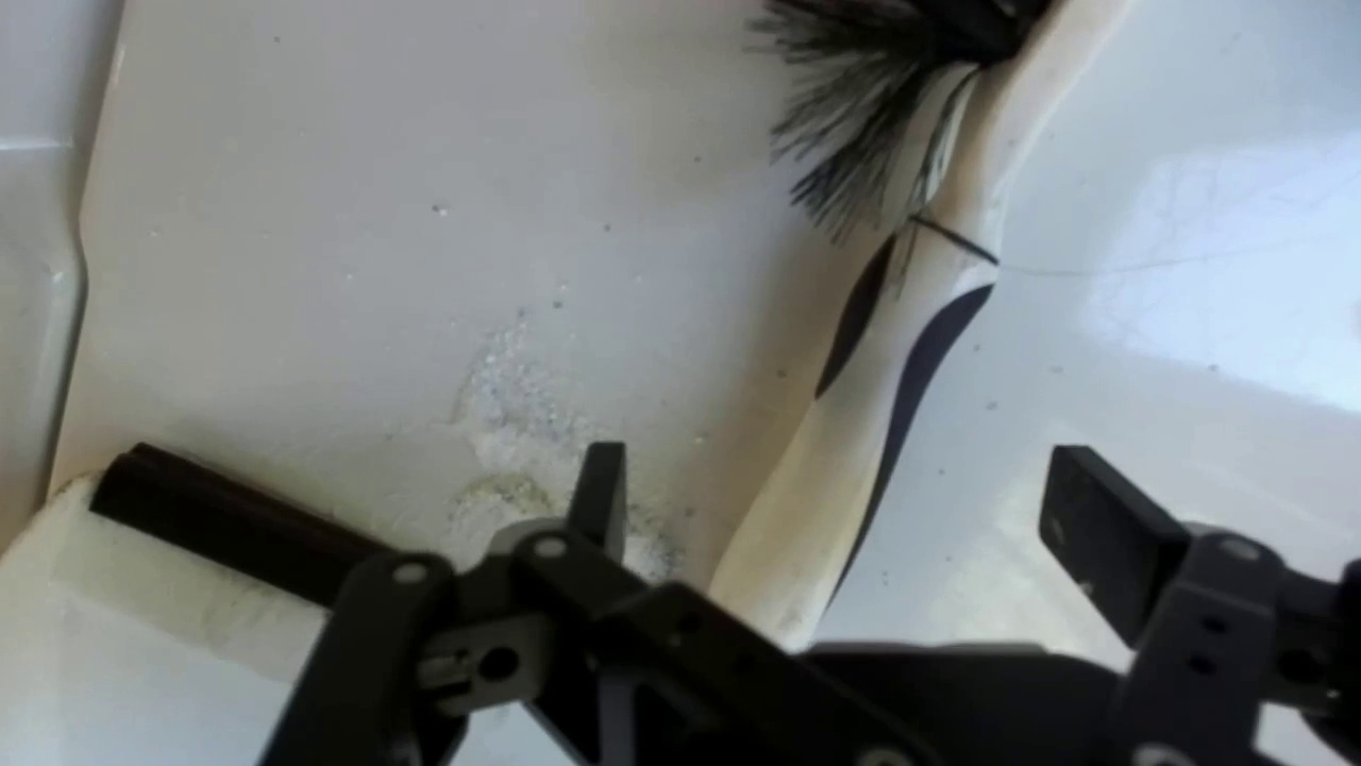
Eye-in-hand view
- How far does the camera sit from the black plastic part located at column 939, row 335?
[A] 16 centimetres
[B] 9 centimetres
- A
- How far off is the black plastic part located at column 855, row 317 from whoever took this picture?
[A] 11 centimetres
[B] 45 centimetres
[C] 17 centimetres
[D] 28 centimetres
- C
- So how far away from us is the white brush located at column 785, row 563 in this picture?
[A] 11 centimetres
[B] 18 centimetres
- B
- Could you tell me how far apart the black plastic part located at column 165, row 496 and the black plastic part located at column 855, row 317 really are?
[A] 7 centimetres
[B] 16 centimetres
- B
